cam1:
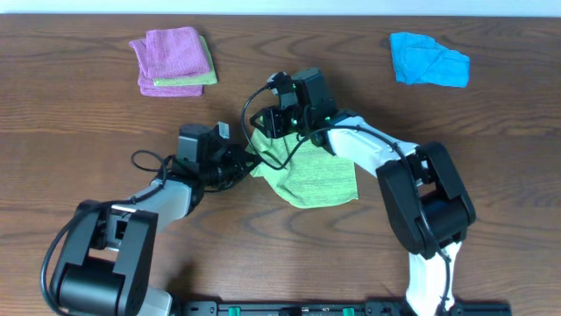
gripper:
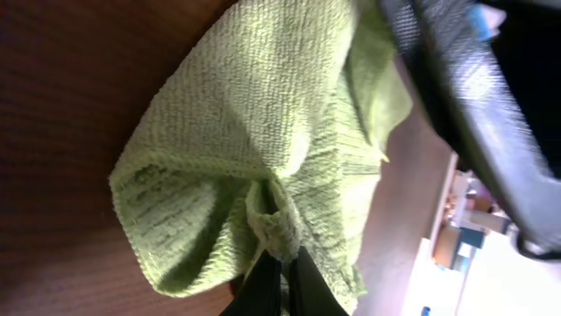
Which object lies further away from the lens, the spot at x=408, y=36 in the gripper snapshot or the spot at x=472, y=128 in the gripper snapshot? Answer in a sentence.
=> The spot at x=408, y=36 in the gripper snapshot is further.
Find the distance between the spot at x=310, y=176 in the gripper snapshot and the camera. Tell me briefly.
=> Somewhere near 13.1 centimeters.
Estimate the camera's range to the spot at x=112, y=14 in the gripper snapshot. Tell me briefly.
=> 7.8 centimeters, roughly.
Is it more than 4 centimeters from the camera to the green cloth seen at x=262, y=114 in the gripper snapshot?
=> Yep.
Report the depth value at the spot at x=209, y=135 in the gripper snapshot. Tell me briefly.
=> 9.5 centimeters.
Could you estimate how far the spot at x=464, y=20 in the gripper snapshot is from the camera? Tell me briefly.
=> About 6.6 centimeters from the camera.
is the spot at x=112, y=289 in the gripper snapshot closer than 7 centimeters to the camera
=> Nope.
